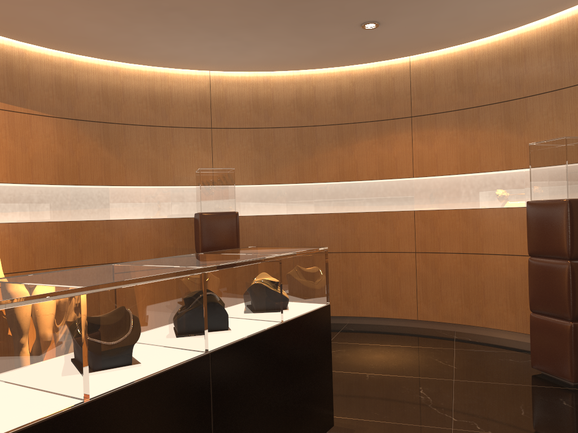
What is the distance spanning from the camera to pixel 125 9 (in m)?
4.45

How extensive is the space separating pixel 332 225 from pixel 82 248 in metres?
3.04

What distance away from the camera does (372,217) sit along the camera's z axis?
6.37 metres

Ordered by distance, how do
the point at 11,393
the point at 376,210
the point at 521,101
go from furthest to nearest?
the point at 376,210 → the point at 521,101 → the point at 11,393

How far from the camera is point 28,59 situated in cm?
531

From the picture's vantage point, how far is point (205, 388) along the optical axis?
214cm

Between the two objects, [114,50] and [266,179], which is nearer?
[114,50]

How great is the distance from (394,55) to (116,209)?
3.80 meters

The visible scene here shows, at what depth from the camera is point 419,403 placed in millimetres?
3743

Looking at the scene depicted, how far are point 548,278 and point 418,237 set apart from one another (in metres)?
2.06

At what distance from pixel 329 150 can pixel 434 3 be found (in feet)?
7.85

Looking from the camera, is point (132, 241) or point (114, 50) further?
point (132, 241)

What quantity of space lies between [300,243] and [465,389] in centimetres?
305

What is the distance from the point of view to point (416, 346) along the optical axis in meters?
5.33

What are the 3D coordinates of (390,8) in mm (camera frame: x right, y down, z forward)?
(929, -1913, 4590)

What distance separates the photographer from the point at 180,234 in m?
6.34

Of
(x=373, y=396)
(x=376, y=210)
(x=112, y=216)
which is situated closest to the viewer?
(x=373, y=396)

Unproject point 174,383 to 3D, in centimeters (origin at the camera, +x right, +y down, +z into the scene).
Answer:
(-45, 66, 197)

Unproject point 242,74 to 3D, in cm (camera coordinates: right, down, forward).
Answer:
(-60, -187, 656)

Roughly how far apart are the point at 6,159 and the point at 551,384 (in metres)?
5.47

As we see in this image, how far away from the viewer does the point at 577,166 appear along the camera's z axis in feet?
13.2

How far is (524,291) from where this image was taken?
5.30 m

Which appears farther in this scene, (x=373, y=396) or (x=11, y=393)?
(x=373, y=396)
